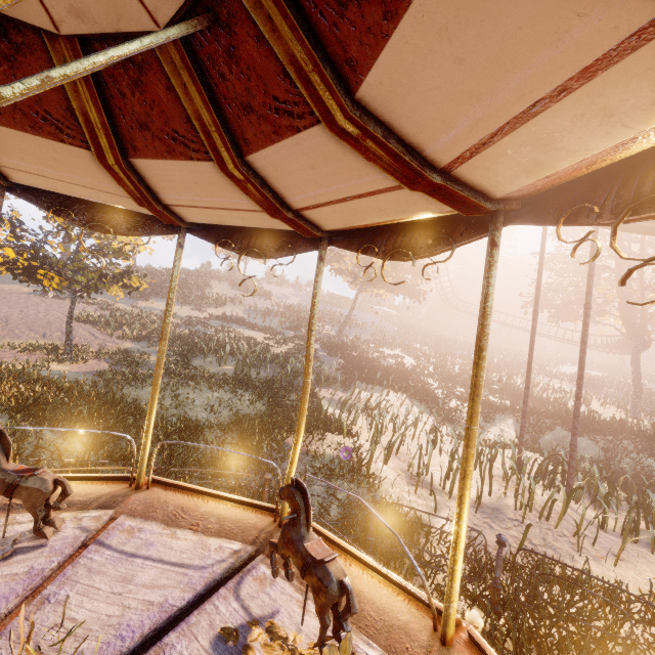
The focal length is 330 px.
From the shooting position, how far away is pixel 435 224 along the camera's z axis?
3.27 m

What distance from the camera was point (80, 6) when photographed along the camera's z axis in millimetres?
1868

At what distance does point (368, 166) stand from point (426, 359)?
105 feet

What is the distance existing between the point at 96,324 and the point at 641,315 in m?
38.3

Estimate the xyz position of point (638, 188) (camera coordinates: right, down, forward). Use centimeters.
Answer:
(186, -83, 196)

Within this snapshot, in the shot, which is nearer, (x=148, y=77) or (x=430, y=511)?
(x=148, y=77)

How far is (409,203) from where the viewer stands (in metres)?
2.68

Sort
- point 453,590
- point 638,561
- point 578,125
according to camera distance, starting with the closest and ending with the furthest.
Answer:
1. point 578,125
2. point 453,590
3. point 638,561

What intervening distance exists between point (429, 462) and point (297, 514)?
757 cm

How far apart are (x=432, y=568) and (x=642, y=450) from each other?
52.7 feet

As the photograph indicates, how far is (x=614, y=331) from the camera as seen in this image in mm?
75188

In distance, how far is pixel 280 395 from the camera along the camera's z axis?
14031 mm

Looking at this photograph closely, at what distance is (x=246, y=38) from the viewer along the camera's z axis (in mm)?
1764

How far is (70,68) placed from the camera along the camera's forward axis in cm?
132

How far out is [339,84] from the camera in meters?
1.66

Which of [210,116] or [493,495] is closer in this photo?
[210,116]

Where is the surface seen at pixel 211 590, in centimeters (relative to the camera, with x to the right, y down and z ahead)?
(-102, 230, 287)

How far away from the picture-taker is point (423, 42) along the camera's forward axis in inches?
52.3

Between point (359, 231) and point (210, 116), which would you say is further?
point (359, 231)

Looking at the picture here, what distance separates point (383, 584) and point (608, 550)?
7.36 metres

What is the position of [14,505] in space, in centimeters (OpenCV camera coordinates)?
(-338, 192, 354)

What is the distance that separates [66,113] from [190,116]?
103 centimetres

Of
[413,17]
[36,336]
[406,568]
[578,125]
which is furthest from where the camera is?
[36,336]
